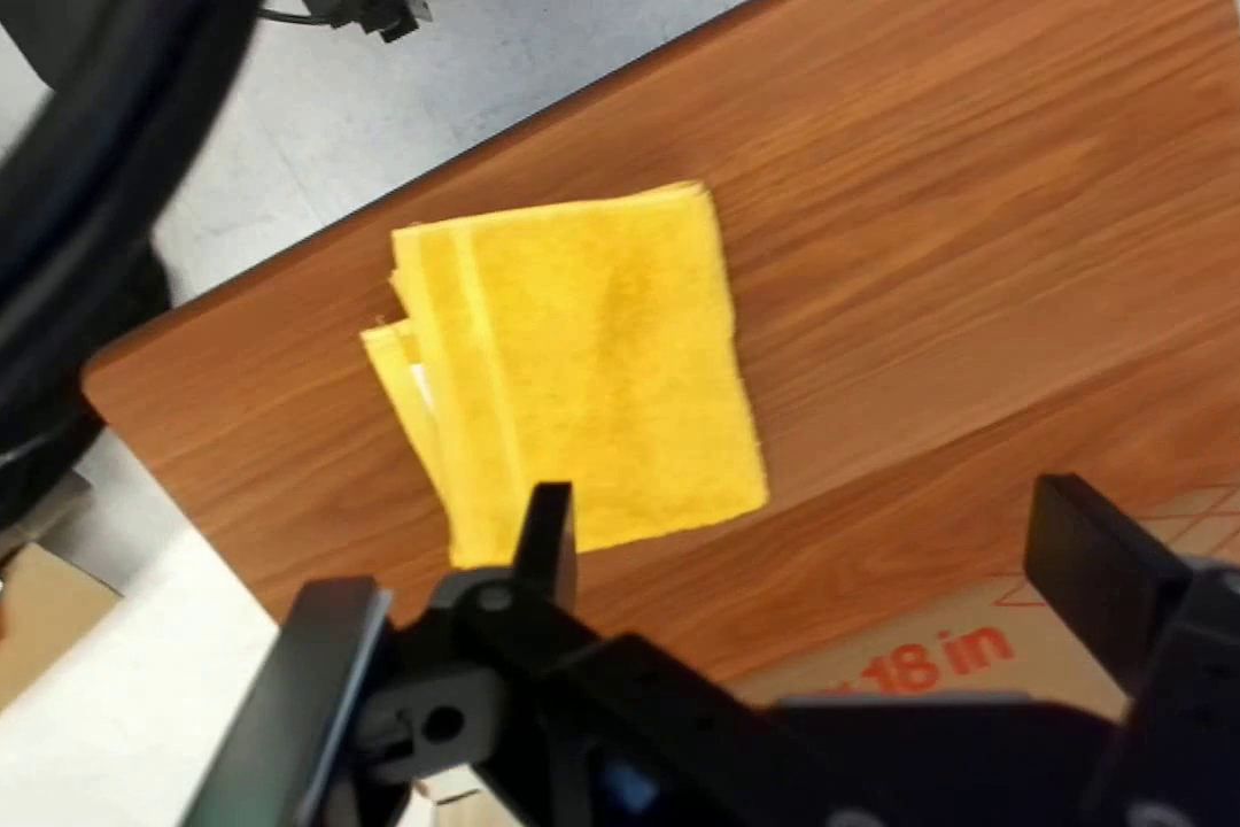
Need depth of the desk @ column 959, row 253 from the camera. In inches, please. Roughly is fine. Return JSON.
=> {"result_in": 17}
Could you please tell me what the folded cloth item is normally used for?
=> Drying or wiping things
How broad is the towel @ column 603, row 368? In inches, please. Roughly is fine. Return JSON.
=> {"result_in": 7}
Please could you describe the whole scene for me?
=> A folded yellow towel lies on a brown wood-grain tabletop, seen from above with black gripper parts in the foreground. A cardboard box with red printing is at the lower right, and a pale grey floor is visible beyond the table's edge.
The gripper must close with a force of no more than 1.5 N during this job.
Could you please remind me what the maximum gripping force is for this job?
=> 1.5 N
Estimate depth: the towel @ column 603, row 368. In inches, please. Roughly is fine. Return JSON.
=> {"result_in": 16}
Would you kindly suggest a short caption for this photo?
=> Folded yellow towel on a wooden tabletop
